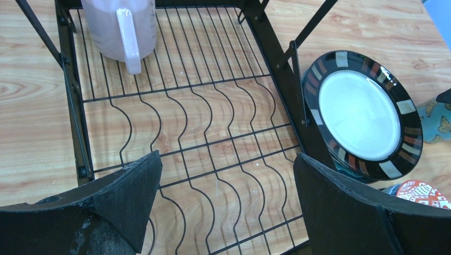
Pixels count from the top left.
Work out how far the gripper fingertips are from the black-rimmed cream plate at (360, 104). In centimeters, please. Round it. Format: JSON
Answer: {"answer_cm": 33}
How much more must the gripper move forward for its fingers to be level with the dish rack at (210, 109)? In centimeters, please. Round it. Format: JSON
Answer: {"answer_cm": 16}
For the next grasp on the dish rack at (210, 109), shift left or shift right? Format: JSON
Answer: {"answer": "left"}
